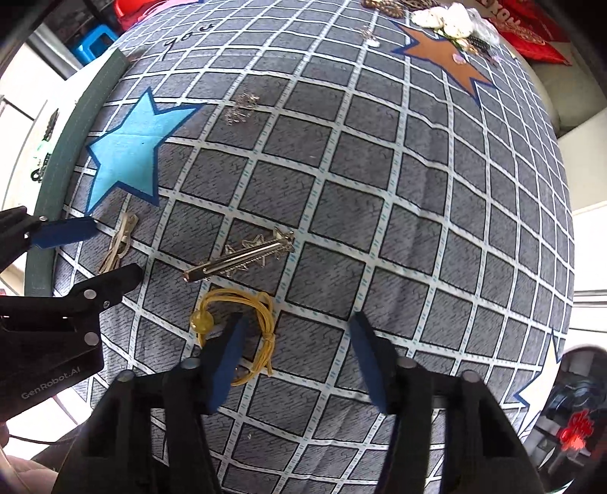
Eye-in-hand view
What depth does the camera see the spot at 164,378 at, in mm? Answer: That's 65 millimetres.
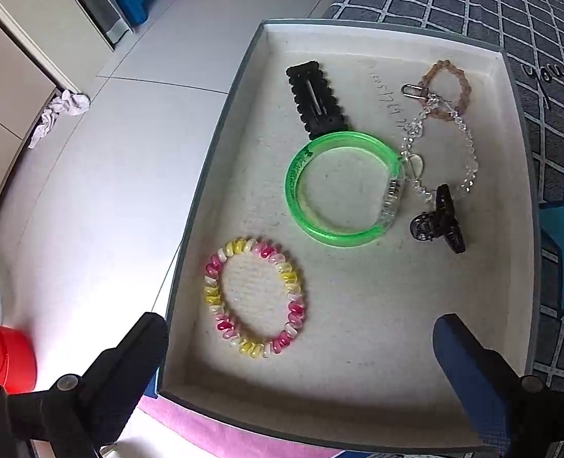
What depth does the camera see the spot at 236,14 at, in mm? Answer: That's 1109 millimetres.
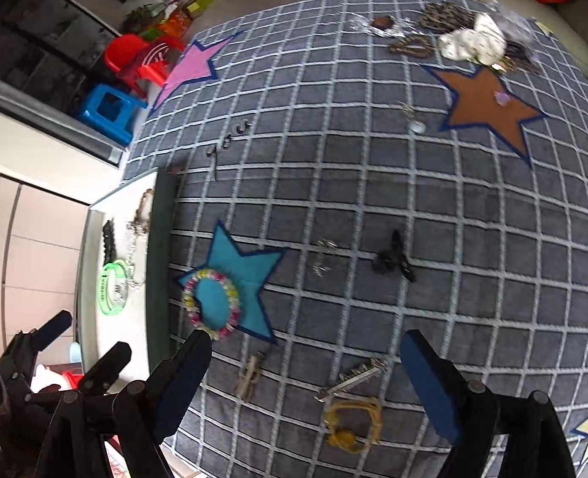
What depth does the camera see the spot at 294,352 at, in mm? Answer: That's 207 millimetres.
